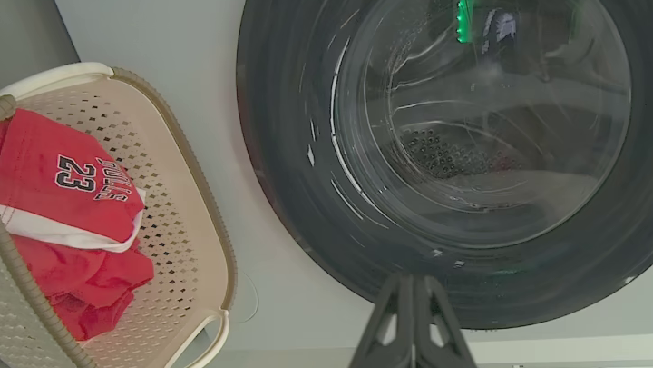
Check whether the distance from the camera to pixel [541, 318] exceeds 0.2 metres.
Yes
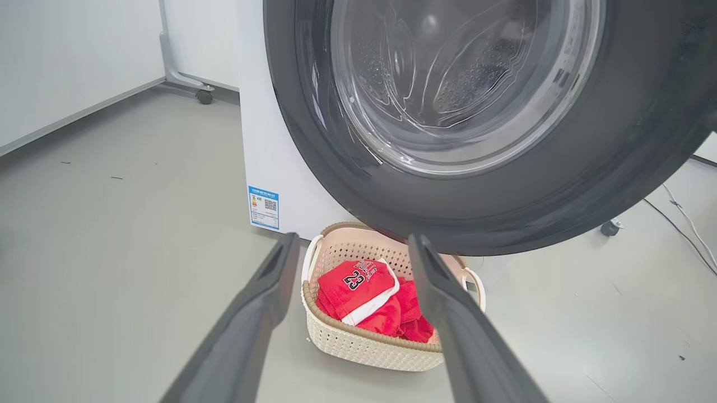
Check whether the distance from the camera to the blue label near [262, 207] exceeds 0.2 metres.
Yes
